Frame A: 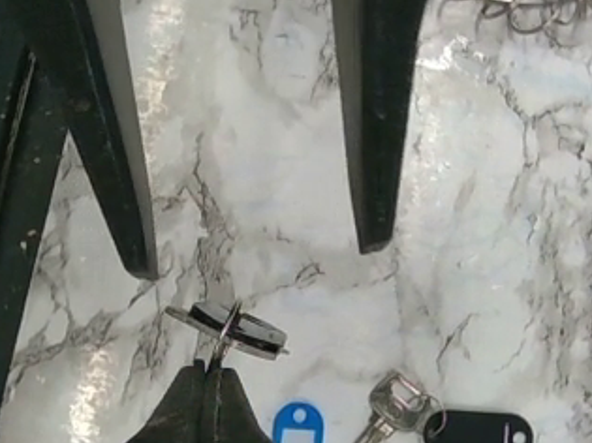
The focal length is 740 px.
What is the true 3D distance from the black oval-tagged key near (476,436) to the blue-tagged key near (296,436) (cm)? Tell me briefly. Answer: Around 7.8cm, point to point.
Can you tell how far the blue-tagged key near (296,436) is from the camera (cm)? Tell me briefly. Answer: Looks like 32.0cm.
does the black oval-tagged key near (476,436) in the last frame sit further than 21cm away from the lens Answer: Yes.
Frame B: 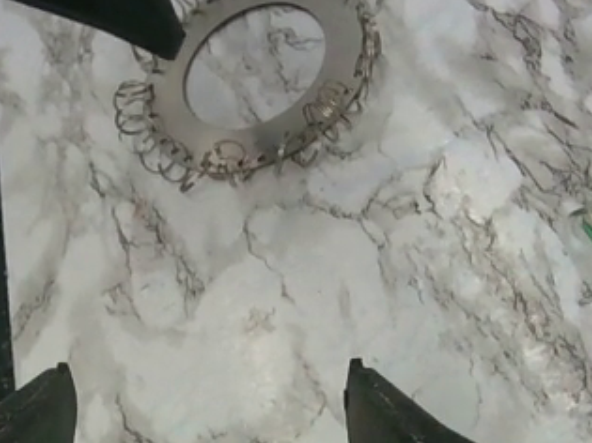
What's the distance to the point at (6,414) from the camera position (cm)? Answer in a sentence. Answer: I'd estimate 11.3cm.
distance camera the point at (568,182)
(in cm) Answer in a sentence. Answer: That's 32.6cm.
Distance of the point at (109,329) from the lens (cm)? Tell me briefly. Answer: 37.4cm from the camera.
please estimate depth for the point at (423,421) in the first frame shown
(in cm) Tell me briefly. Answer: Approximately 32.3cm.
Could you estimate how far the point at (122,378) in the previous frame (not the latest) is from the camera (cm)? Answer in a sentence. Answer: I'd estimate 32.5cm.
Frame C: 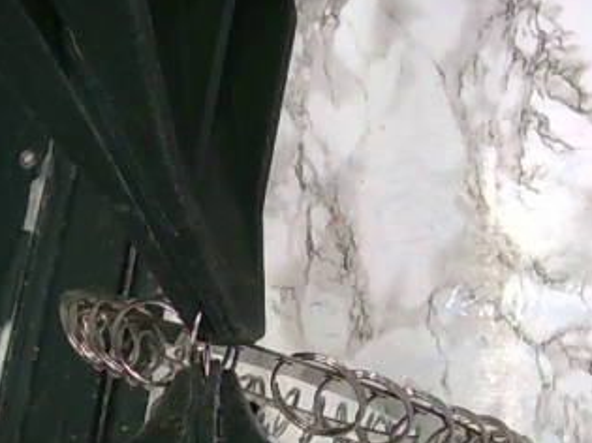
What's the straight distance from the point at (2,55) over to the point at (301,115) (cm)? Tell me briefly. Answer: ~33.3cm
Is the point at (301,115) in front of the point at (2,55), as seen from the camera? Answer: No.
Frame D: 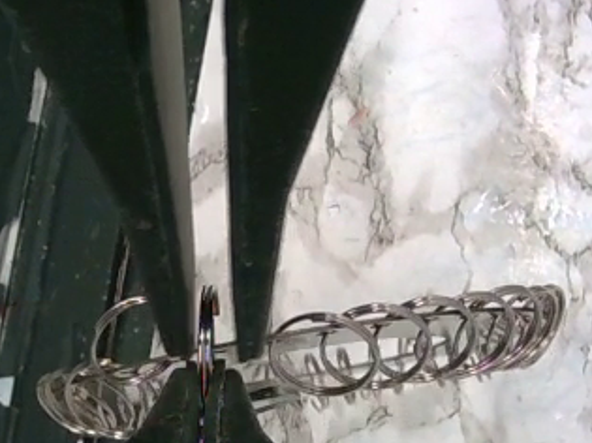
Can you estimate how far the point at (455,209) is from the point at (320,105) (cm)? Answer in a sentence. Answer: They're about 29.1cm apart.
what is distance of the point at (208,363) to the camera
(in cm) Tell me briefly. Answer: Close to 13.8cm.
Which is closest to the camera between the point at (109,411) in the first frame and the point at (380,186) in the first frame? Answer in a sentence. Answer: The point at (380,186) in the first frame is closest.
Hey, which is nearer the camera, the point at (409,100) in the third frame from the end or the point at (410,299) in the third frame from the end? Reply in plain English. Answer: Closer: the point at (410,299) in the third frame from the end
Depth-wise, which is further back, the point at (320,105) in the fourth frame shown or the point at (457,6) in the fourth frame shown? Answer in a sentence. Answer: It would be the point at (457,6) in the fourth frame shown.
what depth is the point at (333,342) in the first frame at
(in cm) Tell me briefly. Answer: Looks like 32.9cm.
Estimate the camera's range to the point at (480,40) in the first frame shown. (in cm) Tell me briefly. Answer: Estimated at 34.6cm.
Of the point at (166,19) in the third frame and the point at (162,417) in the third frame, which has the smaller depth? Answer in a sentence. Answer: The point at (162,417) in the third frame is nearer.
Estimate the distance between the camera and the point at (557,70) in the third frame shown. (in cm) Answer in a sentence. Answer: That's 44.4cm.
